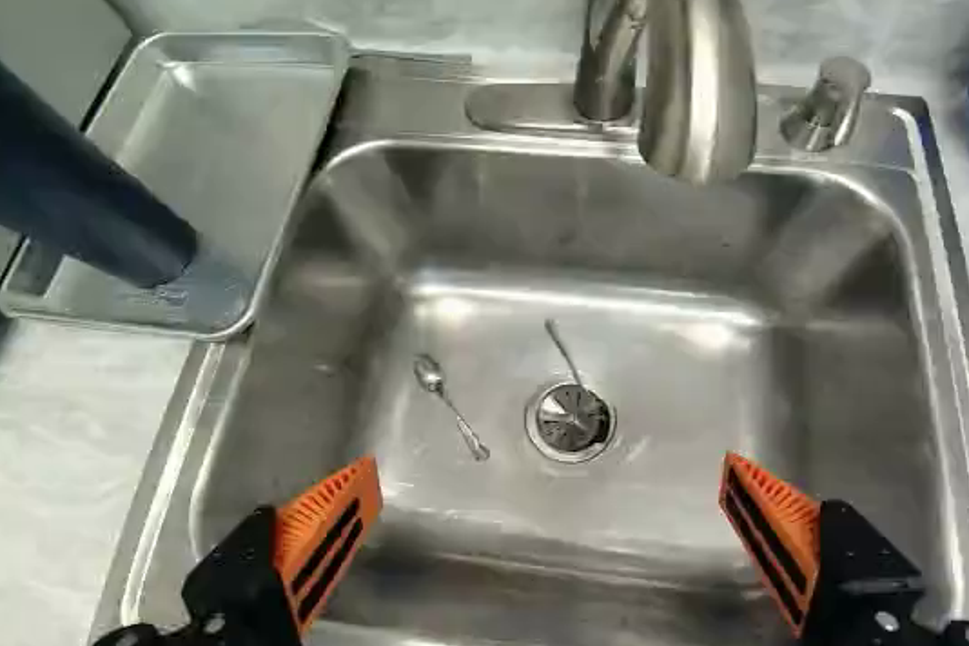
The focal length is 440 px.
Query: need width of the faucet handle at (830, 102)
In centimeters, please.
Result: 4.6 centimeters
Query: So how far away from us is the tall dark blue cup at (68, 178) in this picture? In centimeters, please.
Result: 26.7 centimeters
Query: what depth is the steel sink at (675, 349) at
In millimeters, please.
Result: 557 millimeters
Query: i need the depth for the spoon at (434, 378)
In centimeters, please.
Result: 54.7 centimeters
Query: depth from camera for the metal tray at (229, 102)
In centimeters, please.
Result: 43.2 centimeters
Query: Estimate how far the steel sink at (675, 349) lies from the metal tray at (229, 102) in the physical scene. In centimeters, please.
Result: 55.7 centimeters
